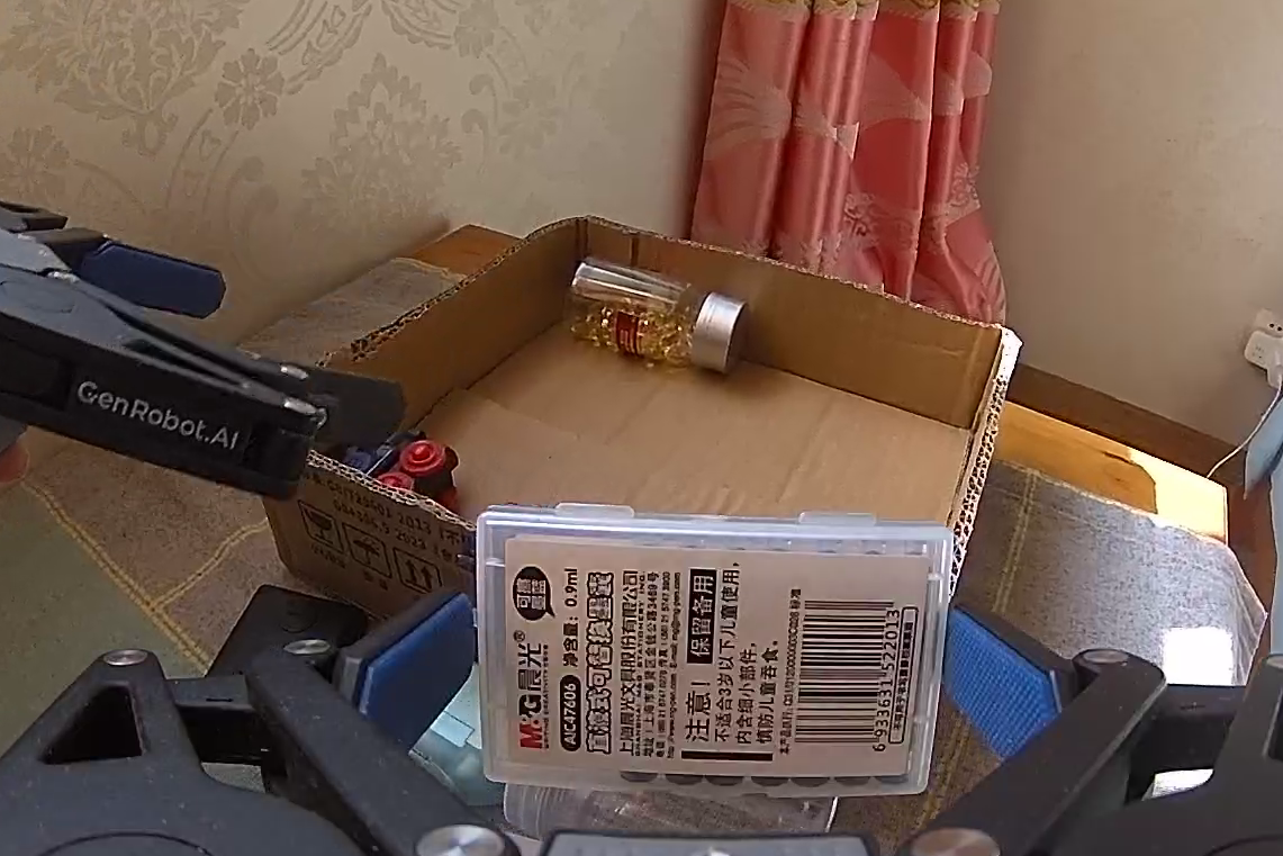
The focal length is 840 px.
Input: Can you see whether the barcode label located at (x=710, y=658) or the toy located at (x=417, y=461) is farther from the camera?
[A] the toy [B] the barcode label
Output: [A]
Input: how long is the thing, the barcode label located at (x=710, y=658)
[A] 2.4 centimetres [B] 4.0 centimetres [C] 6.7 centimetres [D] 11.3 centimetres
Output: [C]
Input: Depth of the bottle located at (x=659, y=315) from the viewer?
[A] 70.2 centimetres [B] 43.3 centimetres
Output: [B]
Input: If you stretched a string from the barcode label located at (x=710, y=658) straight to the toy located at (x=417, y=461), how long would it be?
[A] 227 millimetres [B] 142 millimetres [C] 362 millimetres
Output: [A]
